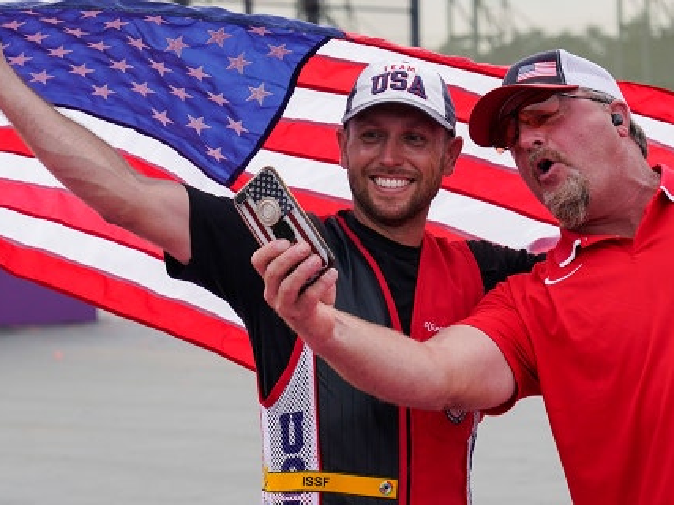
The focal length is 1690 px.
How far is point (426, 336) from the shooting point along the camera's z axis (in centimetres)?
403

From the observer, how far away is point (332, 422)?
3.99 m

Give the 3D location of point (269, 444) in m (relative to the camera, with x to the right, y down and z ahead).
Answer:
(-0.17, 0.47, 4.11)

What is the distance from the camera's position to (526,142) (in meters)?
3.92

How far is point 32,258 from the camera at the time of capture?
5.38 meters

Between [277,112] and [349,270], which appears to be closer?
[349,270]

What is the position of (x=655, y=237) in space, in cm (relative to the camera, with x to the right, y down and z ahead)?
(70, -3, 372)

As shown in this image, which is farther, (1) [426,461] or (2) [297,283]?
(1) [426,461]

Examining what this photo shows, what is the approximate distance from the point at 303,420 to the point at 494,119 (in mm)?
855

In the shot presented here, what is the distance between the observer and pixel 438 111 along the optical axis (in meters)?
4.15

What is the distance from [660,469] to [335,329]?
2.62 ft

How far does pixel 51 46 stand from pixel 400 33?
20922mm

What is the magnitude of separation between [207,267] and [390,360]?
0.73 meters

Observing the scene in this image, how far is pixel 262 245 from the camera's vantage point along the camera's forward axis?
3138mm

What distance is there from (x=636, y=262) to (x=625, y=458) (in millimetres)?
426

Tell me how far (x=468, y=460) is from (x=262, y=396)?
53cm

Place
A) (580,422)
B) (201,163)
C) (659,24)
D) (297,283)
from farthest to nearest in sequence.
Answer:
(659,24)
(201,163)
(580,422)
(297,283)

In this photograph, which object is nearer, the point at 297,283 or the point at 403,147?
the point at 297,283

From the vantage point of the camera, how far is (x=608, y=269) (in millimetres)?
3737

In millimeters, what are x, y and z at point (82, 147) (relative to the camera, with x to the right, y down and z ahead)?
(-605, -250, 4003)

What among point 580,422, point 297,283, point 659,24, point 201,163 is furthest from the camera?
point 659,24

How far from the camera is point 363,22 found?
25.3 m

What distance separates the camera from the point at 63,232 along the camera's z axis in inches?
212
